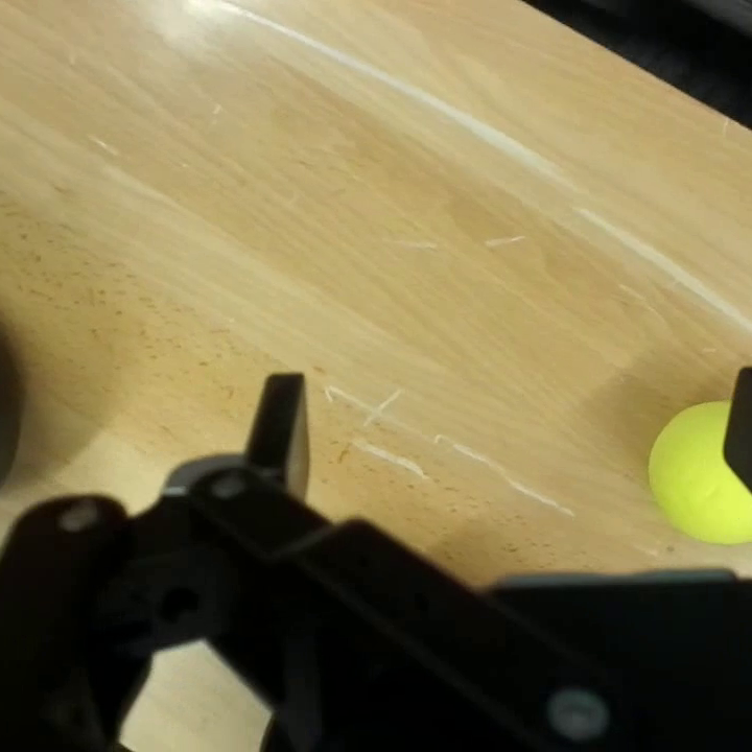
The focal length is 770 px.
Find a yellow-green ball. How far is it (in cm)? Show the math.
Position in the image: (713, 510)
Opposite edges: (678, 415), (727, 544)
Span in pixels = sqrt((727 - 678)^2 + (544 - 415)^2) = 138 px
Actual span ≈ 5.7 cm
Depth = focal length * actual span / span in pixels = 770 * 5.7 / 138 = 31.8 cm
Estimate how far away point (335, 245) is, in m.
0.381
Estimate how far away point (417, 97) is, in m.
0.360
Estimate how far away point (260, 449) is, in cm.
12.5
